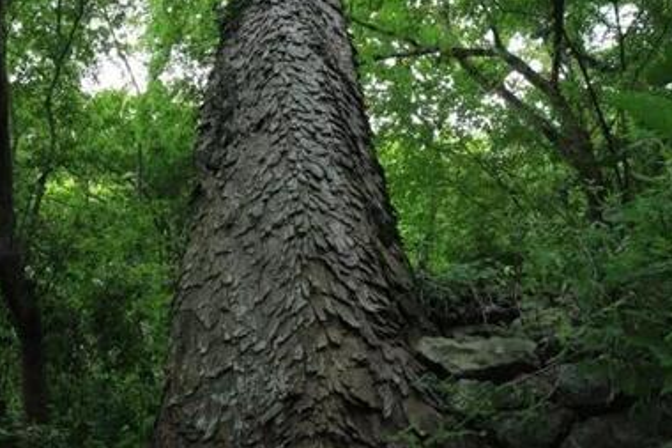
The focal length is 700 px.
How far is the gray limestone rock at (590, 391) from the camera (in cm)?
220.7
